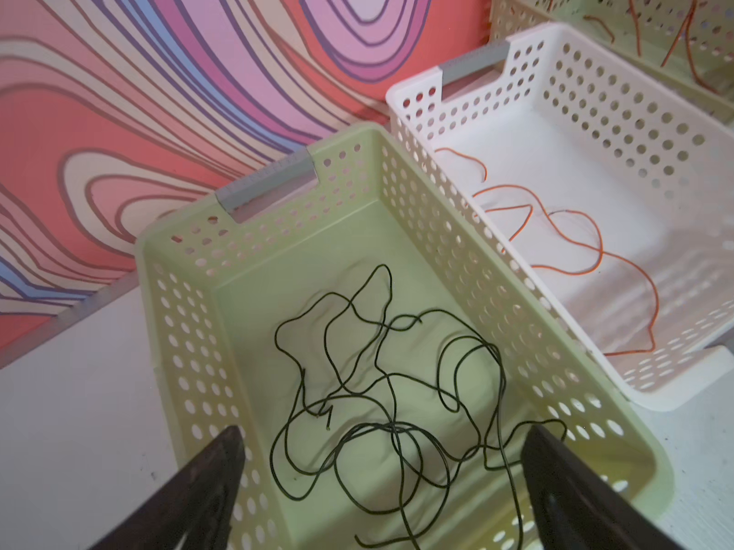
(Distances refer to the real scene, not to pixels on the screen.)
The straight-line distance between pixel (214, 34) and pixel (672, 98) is 38.5 centimetres.
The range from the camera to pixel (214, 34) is 25.9 centimetres.
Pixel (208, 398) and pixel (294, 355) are 7.1 centimetres apart.
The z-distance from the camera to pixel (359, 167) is 28.7 centimetres.
